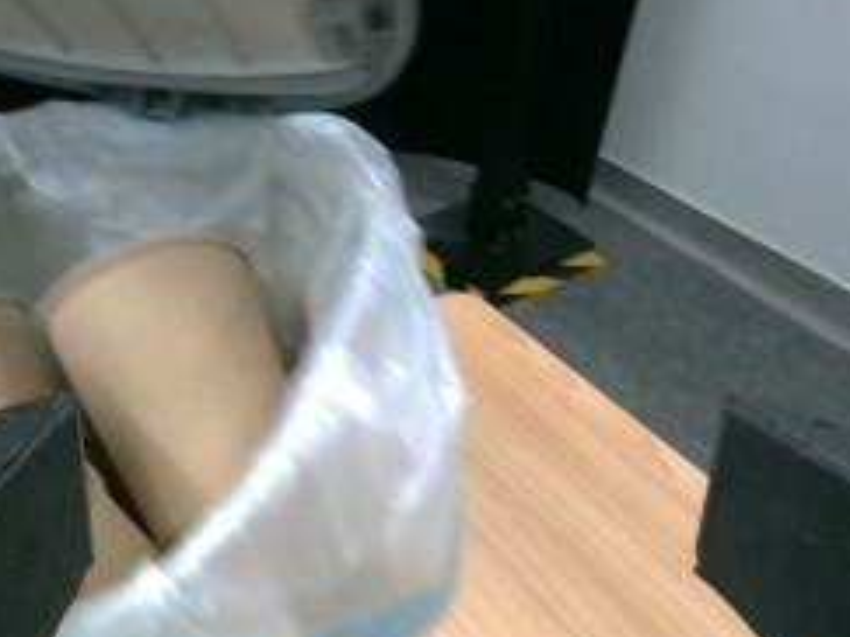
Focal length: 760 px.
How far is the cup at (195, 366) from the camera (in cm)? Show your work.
True size ≈ 5.8 cm
Endpoints: (97, 419), (267, 328)
Size in the image = √((267 - 97)² + (419 - 328)²) = 193 px
Depth = focal length · true size / size in the image = 760 · 5.8 / 193 = 22.8 cm
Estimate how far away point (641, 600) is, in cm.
39.2
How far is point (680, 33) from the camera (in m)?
1.452
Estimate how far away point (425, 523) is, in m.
0.198
